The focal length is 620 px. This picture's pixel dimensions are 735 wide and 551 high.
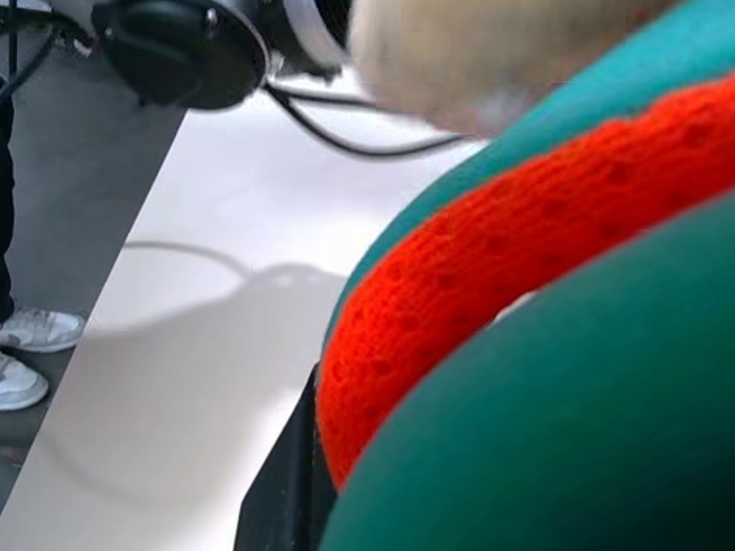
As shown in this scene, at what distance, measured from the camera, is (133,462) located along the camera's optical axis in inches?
11.12

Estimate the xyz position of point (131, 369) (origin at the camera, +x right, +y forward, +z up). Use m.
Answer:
(-0.125, 0.319, -0.050)

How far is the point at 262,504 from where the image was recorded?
67mm

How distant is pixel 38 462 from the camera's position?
275 mm

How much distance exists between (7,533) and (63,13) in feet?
0.729

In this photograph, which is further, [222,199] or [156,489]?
[222,199]

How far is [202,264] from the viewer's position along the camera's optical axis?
381 millimetres

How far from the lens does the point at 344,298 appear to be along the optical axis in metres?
0.068

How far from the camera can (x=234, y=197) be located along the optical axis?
1.415ft

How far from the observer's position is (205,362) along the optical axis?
1.076ft

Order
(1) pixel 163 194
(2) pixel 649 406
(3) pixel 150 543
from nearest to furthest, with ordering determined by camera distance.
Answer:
1. (2) pixel 649 406
2. (3) pixel 150 543
3. (1) pixel 163 194

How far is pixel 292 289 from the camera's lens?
0.374m

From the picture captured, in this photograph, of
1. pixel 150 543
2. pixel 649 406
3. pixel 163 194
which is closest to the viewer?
pixel 649 406

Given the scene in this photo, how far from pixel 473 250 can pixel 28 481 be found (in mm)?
283

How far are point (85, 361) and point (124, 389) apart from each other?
1.19 inches

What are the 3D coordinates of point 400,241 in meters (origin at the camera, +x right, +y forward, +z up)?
(0.003, 0.061, 0.003)

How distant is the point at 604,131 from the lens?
5.6 cm

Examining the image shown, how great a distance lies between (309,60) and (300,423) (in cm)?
21.0

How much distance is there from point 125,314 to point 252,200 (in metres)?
0.128

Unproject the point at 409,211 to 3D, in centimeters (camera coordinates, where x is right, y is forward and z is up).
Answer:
(0.4, 6.3, 0.6)

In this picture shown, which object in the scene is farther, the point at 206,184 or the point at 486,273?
the point at 206,184

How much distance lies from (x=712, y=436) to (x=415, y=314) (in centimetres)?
2.7

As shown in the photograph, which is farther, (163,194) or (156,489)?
(163,194)
